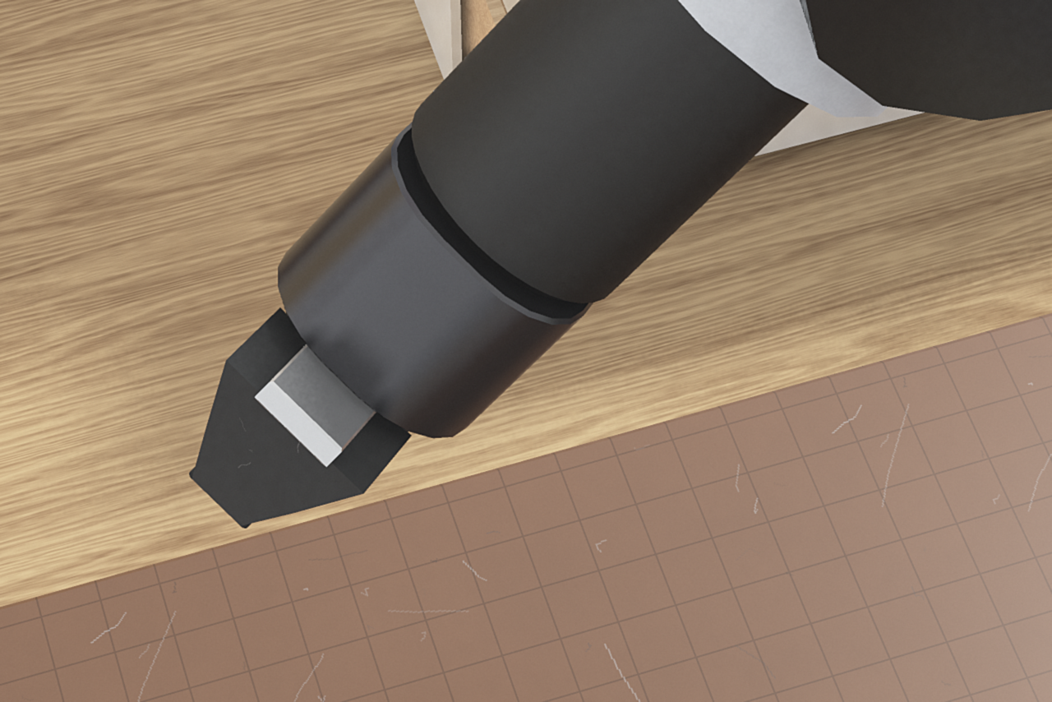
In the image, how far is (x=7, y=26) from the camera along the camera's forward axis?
180.0 cm

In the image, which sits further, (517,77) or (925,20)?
(517,77)

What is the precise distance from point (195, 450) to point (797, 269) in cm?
36.3

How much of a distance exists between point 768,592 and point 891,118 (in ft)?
3.165

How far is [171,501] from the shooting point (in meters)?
1.623

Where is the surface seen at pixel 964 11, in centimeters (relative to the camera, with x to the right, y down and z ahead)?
(8.0, -6.2, 53.5)

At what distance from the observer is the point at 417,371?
60.8 centimetres

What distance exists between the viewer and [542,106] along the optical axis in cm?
58.2

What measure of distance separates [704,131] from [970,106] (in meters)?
0.052

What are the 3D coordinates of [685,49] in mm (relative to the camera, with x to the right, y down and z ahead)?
(31, -58, 567)

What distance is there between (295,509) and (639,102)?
0.119 metres

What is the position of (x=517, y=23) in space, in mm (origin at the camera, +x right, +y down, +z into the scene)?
(-2, -66, 592)

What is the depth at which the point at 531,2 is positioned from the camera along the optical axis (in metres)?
0.591

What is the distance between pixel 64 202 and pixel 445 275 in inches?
45.83

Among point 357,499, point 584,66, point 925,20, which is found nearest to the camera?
point 925,20

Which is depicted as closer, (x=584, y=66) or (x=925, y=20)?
(x=925, y=20)

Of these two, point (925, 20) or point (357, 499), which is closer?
point (925, 20)

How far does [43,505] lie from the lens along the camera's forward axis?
1.622 meters

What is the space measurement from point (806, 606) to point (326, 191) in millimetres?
952

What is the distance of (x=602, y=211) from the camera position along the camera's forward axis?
1.932 feet

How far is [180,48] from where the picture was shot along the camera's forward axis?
1791mm

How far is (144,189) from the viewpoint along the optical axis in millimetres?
1735

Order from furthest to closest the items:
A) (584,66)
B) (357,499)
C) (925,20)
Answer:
(357,499) > (584,66) > (925,20)
